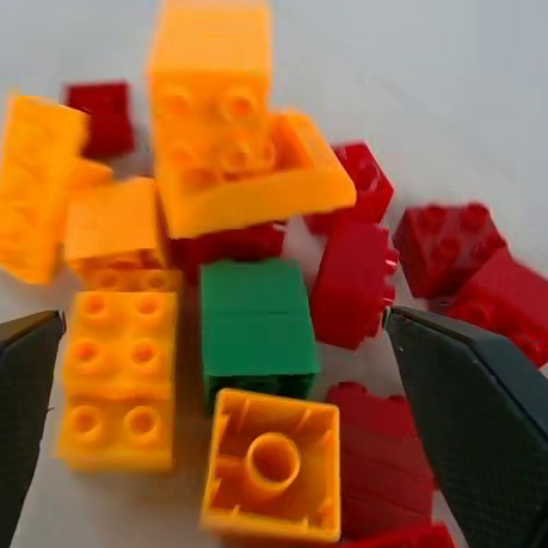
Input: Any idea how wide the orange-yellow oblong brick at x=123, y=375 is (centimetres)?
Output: 2.9 cm
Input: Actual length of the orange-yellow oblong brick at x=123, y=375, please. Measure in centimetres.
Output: 4.7 cm
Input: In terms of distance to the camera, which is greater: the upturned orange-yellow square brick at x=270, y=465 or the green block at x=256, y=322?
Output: the green block
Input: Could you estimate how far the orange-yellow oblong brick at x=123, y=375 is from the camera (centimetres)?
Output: 12.0 cm
